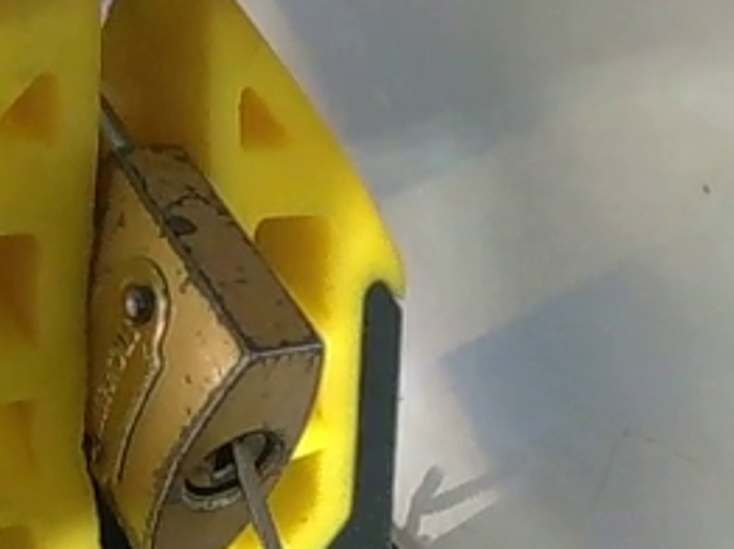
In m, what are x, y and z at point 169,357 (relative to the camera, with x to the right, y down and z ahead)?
(-0.015, 0.007, 0.085)

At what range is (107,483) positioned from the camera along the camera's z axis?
0.091m

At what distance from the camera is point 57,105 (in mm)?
86

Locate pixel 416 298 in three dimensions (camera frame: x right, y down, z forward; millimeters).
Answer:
(10, 5, 217)

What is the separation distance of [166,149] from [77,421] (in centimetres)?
2.4

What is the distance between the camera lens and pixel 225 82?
9.6 centimetres

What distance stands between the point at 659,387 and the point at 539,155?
0.098 feet

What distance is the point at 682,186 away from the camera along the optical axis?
10.1 centimetres

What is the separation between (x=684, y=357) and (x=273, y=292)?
0.170ft

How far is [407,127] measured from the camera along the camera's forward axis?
169 millimetres

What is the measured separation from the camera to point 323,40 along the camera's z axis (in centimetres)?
18.9

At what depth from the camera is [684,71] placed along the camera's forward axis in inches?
3.62

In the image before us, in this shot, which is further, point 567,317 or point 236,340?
point 567,317

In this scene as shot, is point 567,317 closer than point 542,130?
No

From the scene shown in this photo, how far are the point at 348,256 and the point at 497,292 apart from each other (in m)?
0.066

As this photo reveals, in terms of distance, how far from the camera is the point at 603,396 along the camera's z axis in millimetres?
146

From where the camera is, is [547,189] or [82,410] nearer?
[82,410]

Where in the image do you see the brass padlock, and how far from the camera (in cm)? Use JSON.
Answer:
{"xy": [191, 368], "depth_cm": 8.3}
